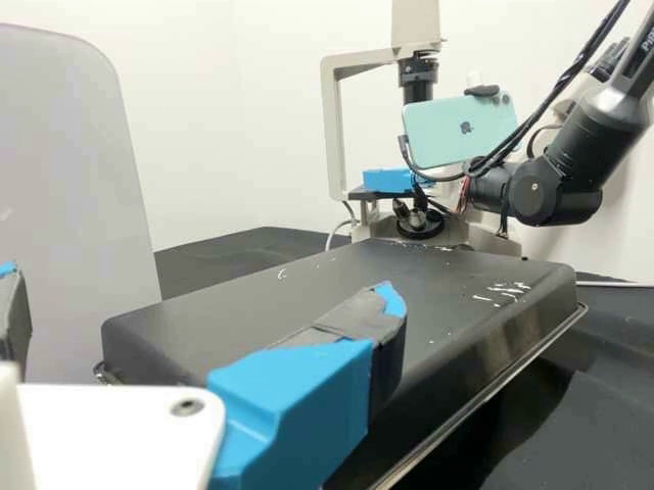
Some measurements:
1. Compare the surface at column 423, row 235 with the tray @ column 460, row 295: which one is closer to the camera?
The tray @ column 460, row 295.
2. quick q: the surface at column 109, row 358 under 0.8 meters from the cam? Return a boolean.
True
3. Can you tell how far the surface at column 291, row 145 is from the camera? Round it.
1.27 meters.
